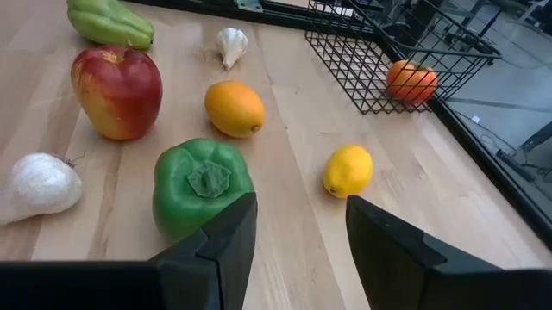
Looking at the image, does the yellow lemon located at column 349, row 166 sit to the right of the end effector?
Yes
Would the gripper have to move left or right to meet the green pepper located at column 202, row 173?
Left
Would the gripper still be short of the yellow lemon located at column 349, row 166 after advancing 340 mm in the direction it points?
No
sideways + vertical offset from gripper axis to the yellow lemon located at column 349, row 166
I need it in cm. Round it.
6 cm to the right, 6 cm down
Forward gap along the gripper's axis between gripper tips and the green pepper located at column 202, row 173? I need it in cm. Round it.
Approx. 8 cm
